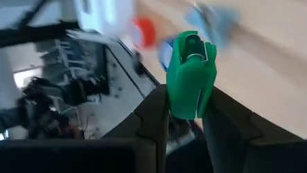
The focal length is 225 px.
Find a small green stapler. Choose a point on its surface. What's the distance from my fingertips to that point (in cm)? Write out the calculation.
Where the fingertips would meet: pixel (183, 92), depth ≈ 10.9 cm
Small green stapler: pixel (190, 74), depth ≈ 8.2 cm
Forward = object depth - fingertip depth = 8.2 - 10.9 = -2.7 cm
Right of the fingertips ≈ 0.0 cm
Down from the fingertips ≈ -1.1 cm
Total distance = √(forward² + right² + down²) = √((-2.7)² + 0.0² + (-1.1)²) = 2.9 cm
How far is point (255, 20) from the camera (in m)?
0.225
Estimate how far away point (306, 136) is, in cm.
20.6
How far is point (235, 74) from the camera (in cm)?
26.5
